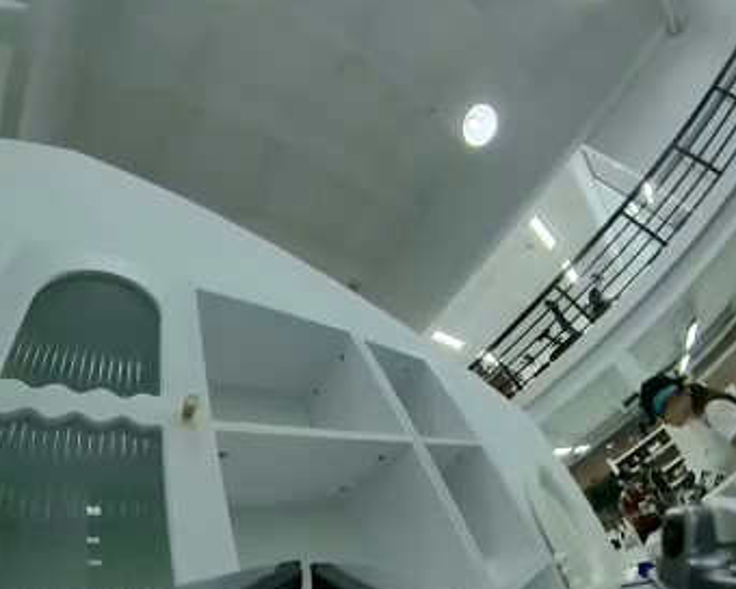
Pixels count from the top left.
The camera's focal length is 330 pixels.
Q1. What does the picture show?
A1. A tilted wide-angle view looks up at a white cabinet with empty open shelves and ribbed glass panels, in a large indoor space with a railed upper level and a person in a cap at the right.

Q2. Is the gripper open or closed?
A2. Closed or nearly closed

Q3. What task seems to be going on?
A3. The gripper is near a white cabinet with empty shelves, but the exact task isn't clear.

Q4. Estimate the camera's range to the door at pixel (x=61, y=492). No need to be exact.
A4. 7 inches, roughly.

